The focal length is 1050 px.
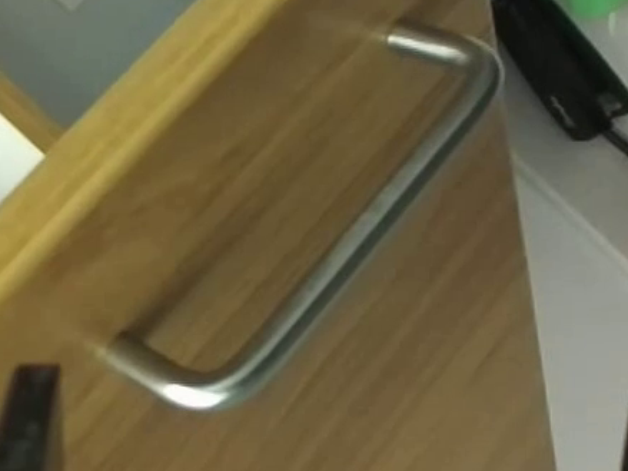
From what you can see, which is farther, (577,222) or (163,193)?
(577,222)

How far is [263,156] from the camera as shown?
0.746ft

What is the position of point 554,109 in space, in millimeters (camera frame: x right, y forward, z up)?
(217, 1028, 116)

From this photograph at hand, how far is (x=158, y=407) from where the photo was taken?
9.03 inches

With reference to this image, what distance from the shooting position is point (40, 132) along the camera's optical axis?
21.38 inches

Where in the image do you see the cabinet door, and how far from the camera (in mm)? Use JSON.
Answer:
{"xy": [331, 455], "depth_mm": 301}

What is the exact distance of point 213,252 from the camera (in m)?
0.226

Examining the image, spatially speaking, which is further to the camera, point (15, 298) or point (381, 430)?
point (381, 430)

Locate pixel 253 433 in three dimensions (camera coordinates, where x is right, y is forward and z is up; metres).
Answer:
(-0.015, 0.264, -0.050)

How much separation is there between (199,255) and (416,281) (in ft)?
0.311

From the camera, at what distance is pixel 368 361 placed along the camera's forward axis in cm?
29.7

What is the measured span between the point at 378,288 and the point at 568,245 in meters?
0.783

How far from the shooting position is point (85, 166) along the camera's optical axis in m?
0.195

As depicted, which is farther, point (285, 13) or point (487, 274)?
point (487, 274)

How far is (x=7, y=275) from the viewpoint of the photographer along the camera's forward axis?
0.184 meters

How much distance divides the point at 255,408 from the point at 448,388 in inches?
4.00

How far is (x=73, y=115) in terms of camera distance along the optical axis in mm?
906

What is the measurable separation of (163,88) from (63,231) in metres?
0.036
